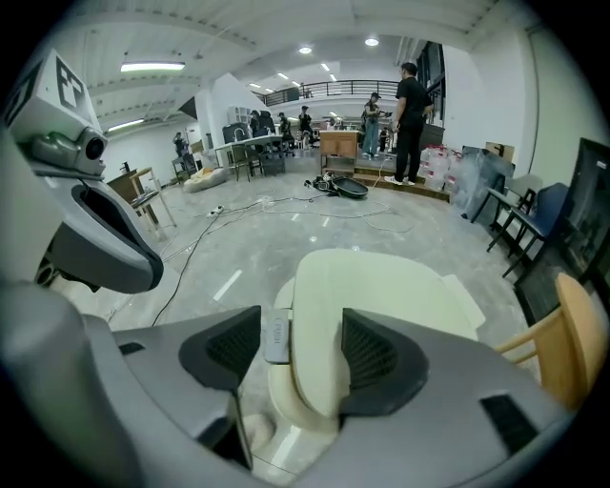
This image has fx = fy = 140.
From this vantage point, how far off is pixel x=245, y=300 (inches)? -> 24.0 inches.
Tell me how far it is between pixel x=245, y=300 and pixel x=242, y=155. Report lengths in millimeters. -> I get 2672 millimeters.
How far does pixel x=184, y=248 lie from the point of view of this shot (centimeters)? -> Estimated at 95.8 centimeters.
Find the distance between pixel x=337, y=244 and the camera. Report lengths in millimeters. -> Approximately 902 millimeters.
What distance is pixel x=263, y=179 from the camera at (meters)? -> That's 2.546 meters.
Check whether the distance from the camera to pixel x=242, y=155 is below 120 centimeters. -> no
